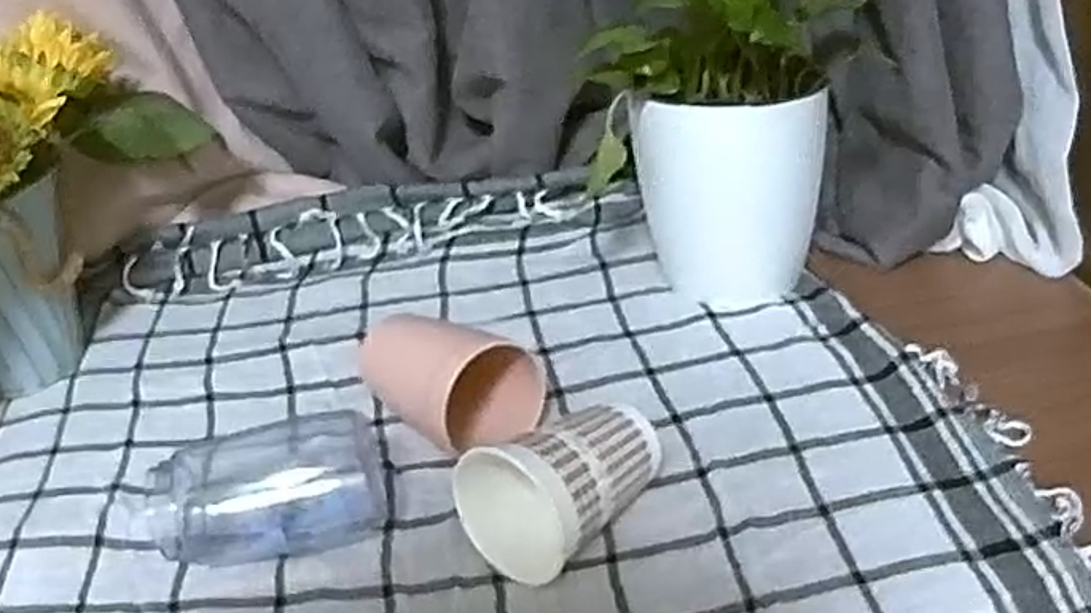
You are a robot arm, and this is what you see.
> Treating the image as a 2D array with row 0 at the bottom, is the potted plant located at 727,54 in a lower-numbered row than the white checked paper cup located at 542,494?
No
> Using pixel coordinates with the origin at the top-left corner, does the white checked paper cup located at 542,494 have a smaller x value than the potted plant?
Yes
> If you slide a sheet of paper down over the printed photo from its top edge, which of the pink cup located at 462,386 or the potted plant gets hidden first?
The potted plant
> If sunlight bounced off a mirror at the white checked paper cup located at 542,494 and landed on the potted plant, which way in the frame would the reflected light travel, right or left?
Right
